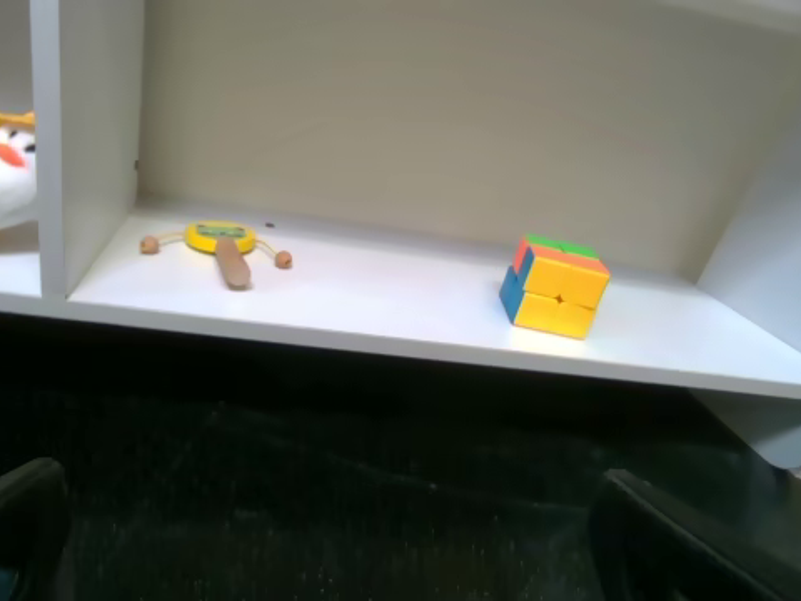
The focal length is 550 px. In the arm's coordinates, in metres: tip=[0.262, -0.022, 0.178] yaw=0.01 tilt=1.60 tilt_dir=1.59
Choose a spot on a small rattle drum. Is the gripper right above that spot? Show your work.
Small rattle drum: pixel (224, 251)
Going straight down, the gripper lands: below the image
Gap right in the image ≈ -0.068 m
Gap up in the image ≈ 0.281 m
Image right, in the arm's axes = (cos(yaw), sin(yaw)) = (cos(0.01), sin(0.01)) = (1.000, 0.010)
Image up, in the arm's axes = (-sin(yaw), cos(yaw)) = (-0.010, 1.000)
Move = gap right · image right + gap up · image up = -0.068 · (1.000, 0.010) + 0.281 · (-0.010, 1.000) = (-0.071, 0.280) m
Target = tip + move = (0.262, -0.022) + (-0.071, 0.280) = (0.191, 0.258) m
Length of the move = √((-0.071)² + 0.280²) = 0.289 m
Lined up (within 0.02 m)? 0.289 ≥ 0.02, so no
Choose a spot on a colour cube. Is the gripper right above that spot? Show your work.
Colour cube: pixel (558, 282)
Going straight down, the gripper lands: below the image
Gap right in the image ≈ 0.156 m
Gap up in the image ≈ 0.256 m
Image right, in the arm's axes = (cos(yaw), sin(yaw)) = (cos(0.01), sin(0.01)) = (1.000, 0.010)
Image up, in the arm's axes = (-sin(yaw), cos(yaw)) = (-0.010, 1.000)
Move = gap right · image right + gap up · image up = 0.156 · (1.000, 0.010) + 0.256 · (-0.010, 1.000) = (0.153, 0.258) m
Target = tip + move = (0.262, -0.022) + (0.153, 0.258) = (0.415, 0.236) m
Length of the move = √(0.153² + 0.258²) = 0.300 m
Lined up (within 0.02 m)? 0.300 ≥ 0.02, so no
